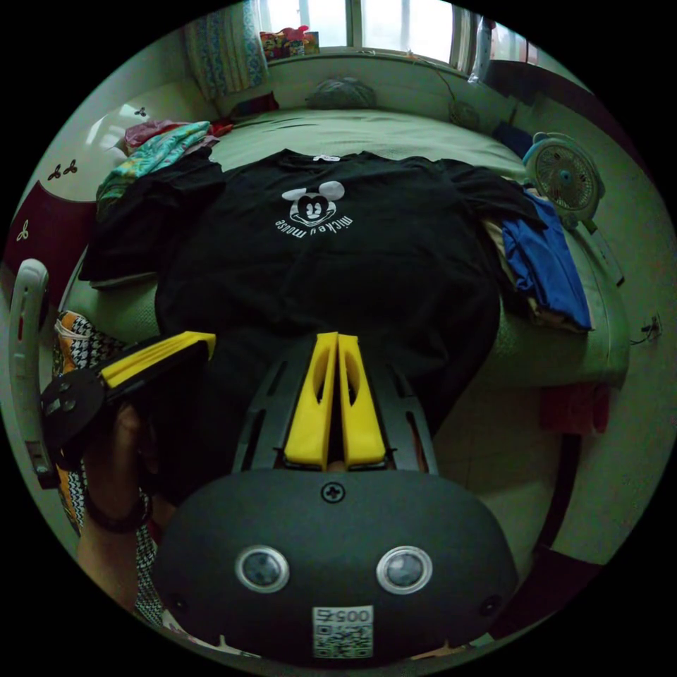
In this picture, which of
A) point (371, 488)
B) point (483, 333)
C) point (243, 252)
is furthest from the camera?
point (243, 252)

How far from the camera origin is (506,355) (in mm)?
221

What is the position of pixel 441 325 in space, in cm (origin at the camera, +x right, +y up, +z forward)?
(11.9, 2.1, 21.3)

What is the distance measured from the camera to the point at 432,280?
0.226m

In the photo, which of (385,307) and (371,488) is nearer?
(371,488)

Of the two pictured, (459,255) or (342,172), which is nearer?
(459,255)

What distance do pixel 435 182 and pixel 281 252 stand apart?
321 millimetres

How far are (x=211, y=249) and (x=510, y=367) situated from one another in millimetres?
517

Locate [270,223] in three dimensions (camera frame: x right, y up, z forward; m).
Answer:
(-0.115, 0.195, 0.278)

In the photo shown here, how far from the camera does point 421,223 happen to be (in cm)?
25.6

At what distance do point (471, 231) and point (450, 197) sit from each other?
0.268ft

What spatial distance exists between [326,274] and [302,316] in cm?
6.3

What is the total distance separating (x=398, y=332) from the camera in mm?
214

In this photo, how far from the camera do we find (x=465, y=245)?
0.788 ft

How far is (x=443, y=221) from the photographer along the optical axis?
0.254 m

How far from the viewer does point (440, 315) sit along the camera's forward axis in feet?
0.706

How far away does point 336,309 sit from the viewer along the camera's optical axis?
227mm

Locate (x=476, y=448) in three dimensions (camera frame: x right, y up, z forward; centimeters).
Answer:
(53.7, -41.5, 60.1)

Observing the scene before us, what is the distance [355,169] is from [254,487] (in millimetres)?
477

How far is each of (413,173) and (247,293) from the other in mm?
390

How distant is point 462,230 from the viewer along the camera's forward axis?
248mm

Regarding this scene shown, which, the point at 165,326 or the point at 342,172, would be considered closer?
the point at 165,326

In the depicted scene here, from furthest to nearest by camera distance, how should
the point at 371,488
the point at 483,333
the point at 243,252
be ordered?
the point at 243,252
the point at 483,333
the point at 371,488
